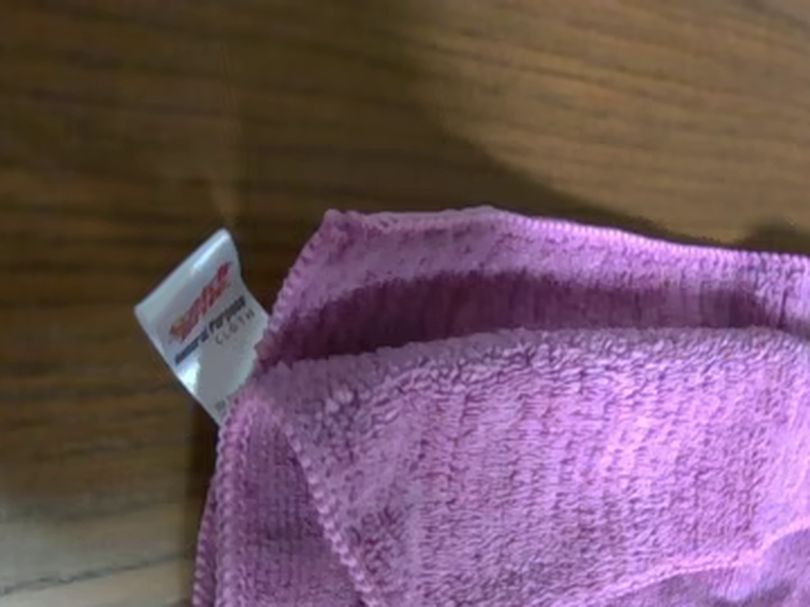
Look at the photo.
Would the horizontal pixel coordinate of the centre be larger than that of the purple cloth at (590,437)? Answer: no
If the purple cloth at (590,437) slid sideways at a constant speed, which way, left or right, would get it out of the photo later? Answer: left
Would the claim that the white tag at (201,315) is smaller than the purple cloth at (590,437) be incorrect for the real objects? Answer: no
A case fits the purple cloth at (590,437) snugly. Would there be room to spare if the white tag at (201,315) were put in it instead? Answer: yes
